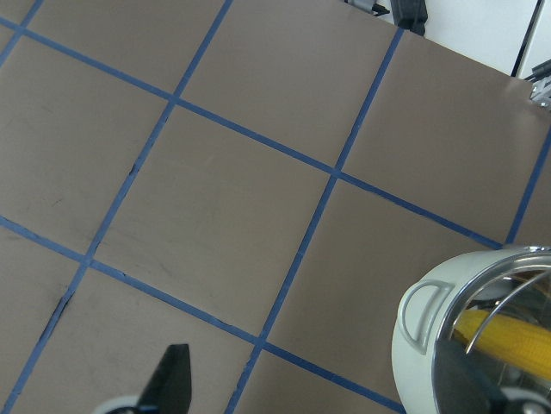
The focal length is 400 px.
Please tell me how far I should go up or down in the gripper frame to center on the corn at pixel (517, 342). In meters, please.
Move 0.108 meters down.

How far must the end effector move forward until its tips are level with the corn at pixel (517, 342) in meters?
Roughly 0.242 meters.

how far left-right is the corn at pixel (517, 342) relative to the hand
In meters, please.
From here, 0.237 meters right.

